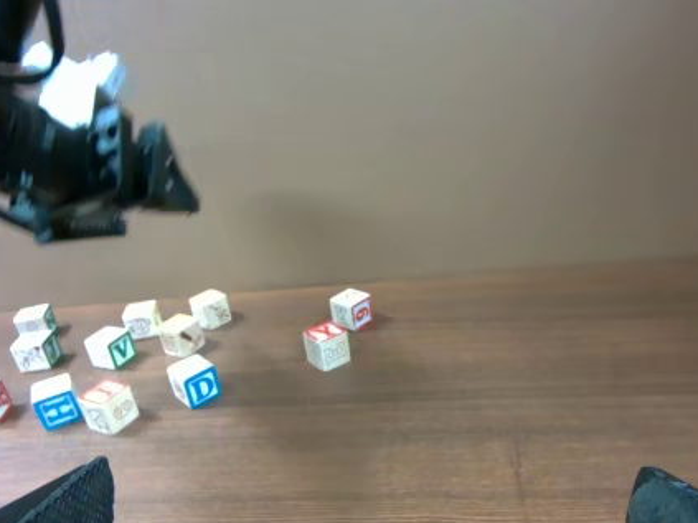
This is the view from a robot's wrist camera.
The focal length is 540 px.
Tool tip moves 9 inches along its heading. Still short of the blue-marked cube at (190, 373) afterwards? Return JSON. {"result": true}
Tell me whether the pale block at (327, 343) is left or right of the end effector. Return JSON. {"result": "left"}
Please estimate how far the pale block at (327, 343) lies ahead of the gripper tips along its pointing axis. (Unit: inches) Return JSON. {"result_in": 13.1}
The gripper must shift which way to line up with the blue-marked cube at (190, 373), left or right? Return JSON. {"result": "left"}
